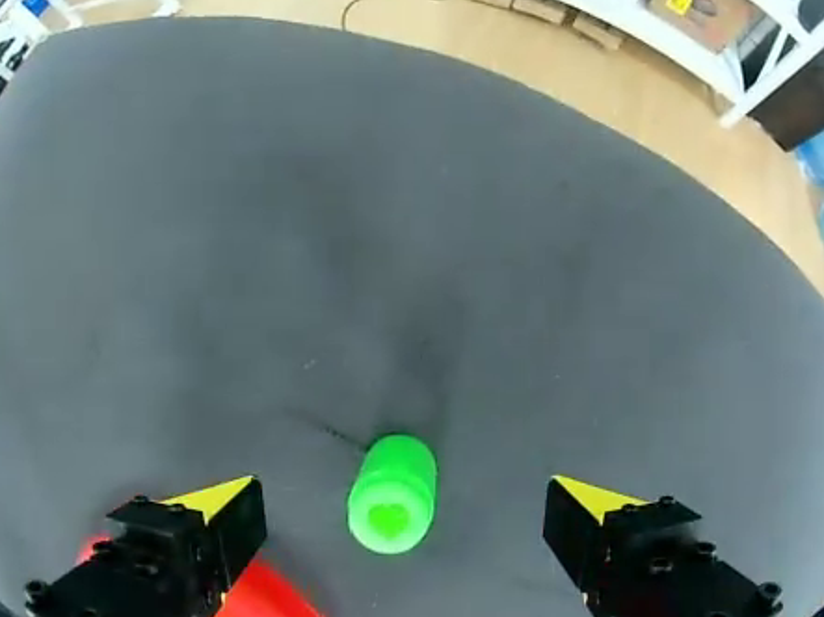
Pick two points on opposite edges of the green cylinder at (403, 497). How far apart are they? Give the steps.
Physical span ~ 2.4 cm
Endpoints: (356, 479), (436, 510)
Span in the image = sqrt((436 - 356)**2 + (510 - 479)**2) = 86 px
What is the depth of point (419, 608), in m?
0.15
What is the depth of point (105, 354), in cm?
15.4
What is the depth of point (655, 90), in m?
0.88
